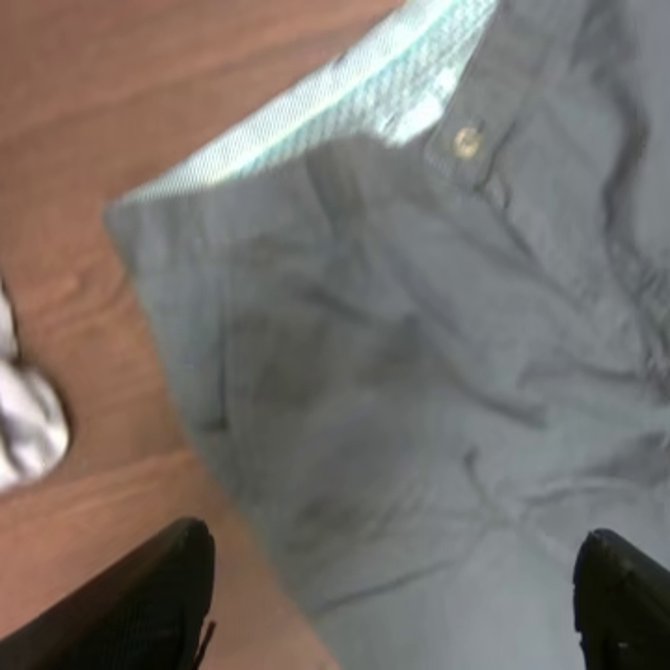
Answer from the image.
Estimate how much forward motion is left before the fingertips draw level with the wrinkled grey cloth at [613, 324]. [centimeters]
27.0 centimeters or so.
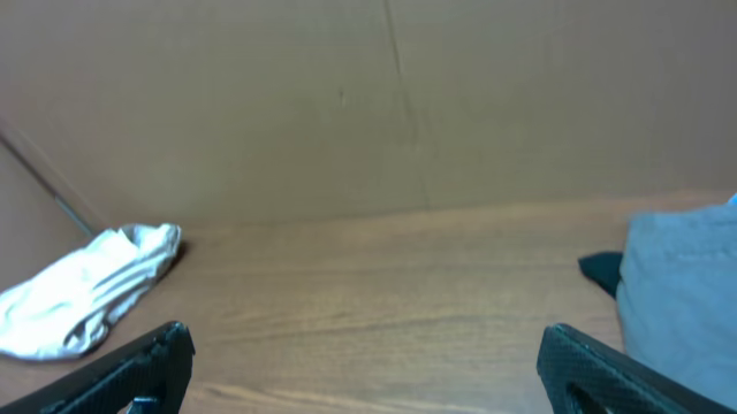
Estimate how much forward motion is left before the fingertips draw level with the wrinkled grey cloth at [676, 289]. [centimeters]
24.4 centimeters or so.
